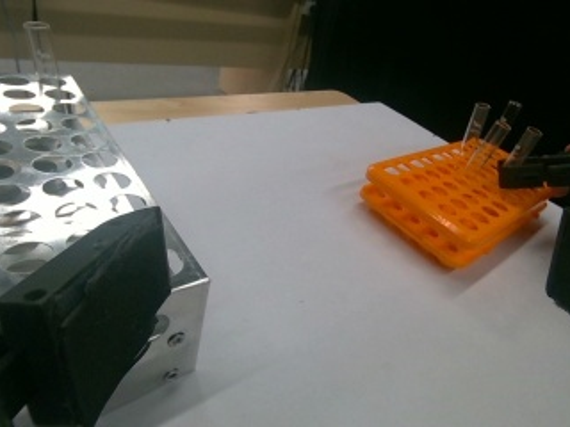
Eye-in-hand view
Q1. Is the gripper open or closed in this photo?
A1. The gripper is open, with its two dark jaws well apart.

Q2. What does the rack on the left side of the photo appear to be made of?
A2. The rack on the left appears to be made of shiny metal.

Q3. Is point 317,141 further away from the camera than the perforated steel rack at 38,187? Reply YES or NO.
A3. YES

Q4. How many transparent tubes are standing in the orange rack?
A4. Four tubes.

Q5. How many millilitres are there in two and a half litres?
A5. There are 2,500 millilitres in two and a half litres.

